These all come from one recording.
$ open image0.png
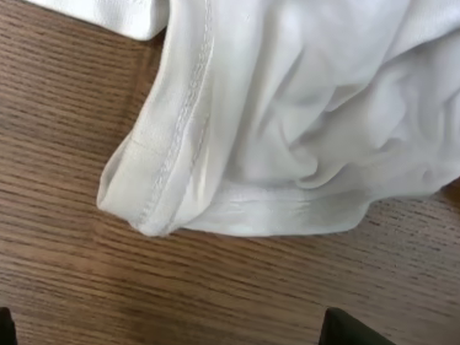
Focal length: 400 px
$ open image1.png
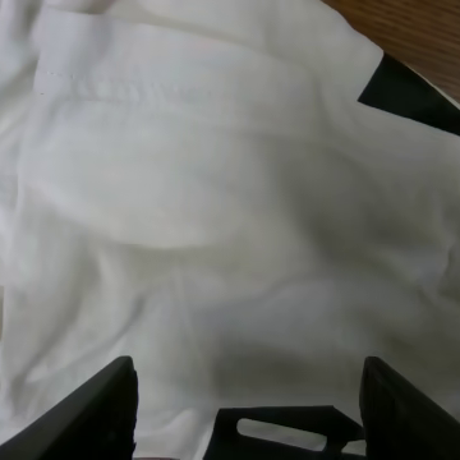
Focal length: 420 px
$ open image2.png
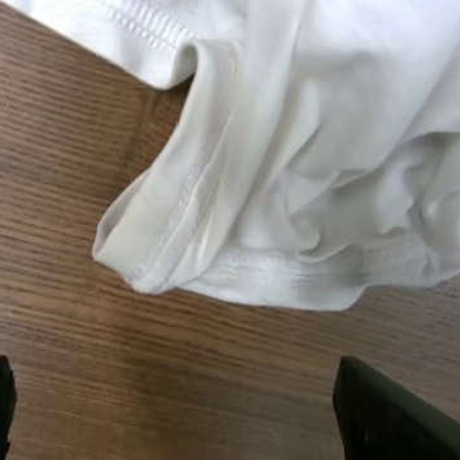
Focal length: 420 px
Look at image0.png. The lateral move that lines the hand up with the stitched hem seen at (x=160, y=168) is 0.3 cm to the left.
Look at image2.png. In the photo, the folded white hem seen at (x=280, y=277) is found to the right of the gripper.
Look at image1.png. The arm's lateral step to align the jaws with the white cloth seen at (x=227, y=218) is 0.8 cm to the left.
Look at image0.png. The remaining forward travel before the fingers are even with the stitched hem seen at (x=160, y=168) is 5.8 cm.
